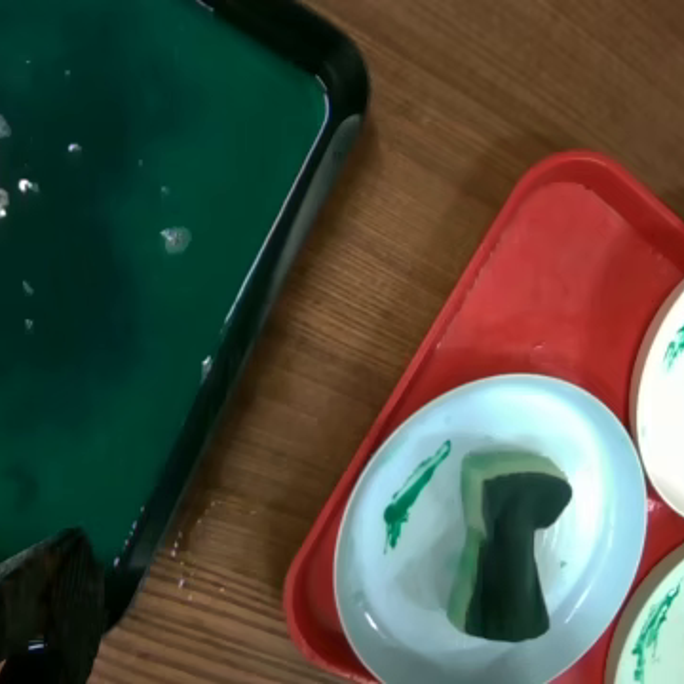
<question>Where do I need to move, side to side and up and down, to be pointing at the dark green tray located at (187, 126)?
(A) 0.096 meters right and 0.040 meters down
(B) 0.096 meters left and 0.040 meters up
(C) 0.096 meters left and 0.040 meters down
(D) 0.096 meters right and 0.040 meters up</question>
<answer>(B)</answer>
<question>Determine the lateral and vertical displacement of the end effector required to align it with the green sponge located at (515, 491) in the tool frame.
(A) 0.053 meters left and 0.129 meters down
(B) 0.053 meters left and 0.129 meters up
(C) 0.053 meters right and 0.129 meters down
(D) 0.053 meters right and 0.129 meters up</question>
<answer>(C)</answer>
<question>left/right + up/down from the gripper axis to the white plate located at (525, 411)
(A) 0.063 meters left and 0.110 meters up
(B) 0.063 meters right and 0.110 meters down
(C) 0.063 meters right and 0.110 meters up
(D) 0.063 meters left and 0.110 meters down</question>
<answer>(B)</answer>
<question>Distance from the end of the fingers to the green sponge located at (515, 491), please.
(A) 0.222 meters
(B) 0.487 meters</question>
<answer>(A)</answer>
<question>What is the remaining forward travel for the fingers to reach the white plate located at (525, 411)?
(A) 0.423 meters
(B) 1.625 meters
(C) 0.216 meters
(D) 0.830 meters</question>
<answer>(C)</answer>
